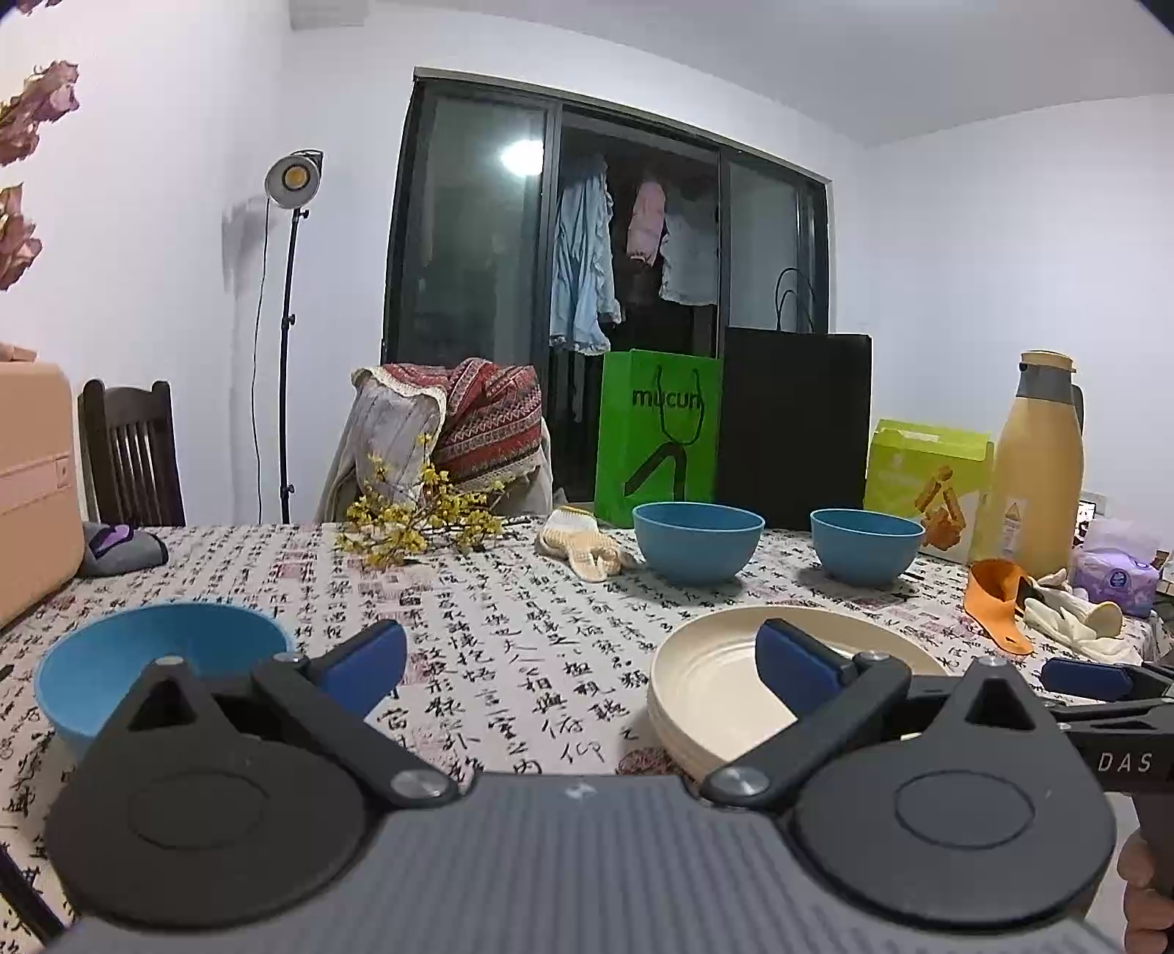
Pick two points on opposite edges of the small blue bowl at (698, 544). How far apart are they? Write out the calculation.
Real size ≈ 12.9 cm
Edges: (639, 544), (757, 544)
Size in the image = 757 - 639 = 118 px
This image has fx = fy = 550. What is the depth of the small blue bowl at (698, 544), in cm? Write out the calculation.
Depth = focal length × real size / size in the image = 550 × 12.9 / 118 = 60.1 cm
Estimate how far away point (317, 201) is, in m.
1.746
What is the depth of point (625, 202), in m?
2.927
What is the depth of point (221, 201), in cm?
134.2
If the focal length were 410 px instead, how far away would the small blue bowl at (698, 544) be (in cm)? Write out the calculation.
Depth = focal length × real size / size in the image = 410 × 12.9 / 118 = 44.8 cm
